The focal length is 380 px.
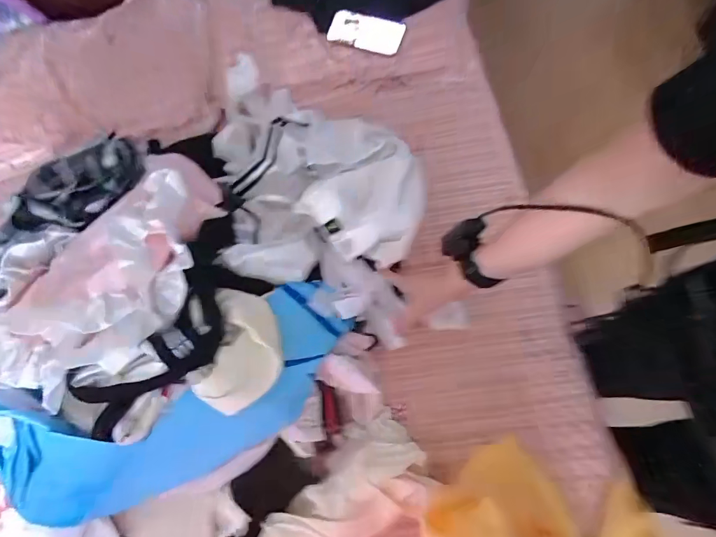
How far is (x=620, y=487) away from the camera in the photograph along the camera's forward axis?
57.1cm

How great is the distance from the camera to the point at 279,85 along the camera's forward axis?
91.3 centimetres

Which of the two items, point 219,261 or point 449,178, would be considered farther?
point 449,178

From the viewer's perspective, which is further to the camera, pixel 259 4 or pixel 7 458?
pixel 259 4

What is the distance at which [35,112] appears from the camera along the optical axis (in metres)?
0.898

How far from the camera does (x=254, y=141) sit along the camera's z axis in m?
0.774

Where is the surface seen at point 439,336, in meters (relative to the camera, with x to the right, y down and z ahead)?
(0.139, 0.118, 0.667)

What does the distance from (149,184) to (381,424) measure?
0.495m

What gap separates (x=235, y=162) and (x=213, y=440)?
54.5 cm

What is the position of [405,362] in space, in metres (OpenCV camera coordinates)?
(0.079, 0.162, 0.660)

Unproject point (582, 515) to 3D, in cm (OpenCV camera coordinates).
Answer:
(31.3, 34.6, 54.5)

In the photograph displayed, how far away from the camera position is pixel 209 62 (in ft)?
2.978

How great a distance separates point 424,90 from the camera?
90.3 centimetres

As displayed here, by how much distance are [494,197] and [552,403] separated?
394mm

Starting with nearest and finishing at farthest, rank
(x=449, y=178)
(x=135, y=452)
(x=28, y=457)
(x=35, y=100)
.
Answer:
(x=135, y=452) < (x=28, y=457) < (x=449, y=178) < (x=35, y=100)

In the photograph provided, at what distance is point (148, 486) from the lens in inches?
17.22

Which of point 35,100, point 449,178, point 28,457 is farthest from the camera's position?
point 35,100

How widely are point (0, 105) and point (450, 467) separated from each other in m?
1.285

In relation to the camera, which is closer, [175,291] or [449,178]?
[175,291]

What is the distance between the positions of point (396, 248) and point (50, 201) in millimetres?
488

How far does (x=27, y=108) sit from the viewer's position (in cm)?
90.2

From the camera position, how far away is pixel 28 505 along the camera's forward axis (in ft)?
1.593

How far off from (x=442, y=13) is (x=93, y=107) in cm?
85.9
